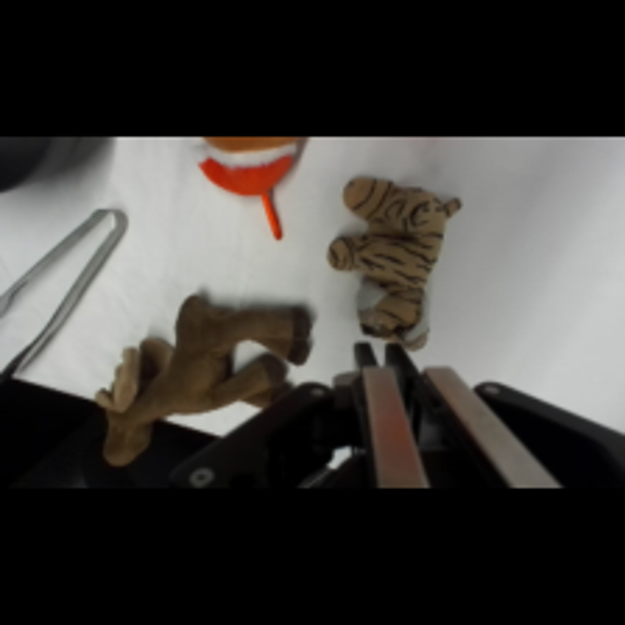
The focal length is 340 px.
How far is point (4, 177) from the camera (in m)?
0.27
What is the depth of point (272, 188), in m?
0.30
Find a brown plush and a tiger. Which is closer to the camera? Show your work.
Brown plush: pixel (157, 380), depth ~ 32.6 cm
Tiger: pixel (397, 255), depth ~ 25.3 cm
Comparison: 25.3 < 32.6
Closer to the camera: tiger
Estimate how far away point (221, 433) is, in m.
0.38
